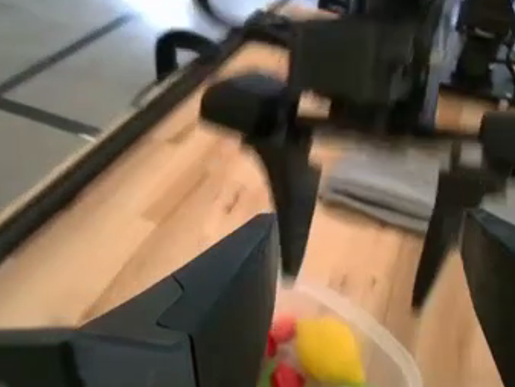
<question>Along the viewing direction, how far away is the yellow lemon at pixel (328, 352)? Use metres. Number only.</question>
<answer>0.350</answer>
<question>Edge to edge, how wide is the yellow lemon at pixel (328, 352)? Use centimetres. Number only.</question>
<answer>4.5</answer>
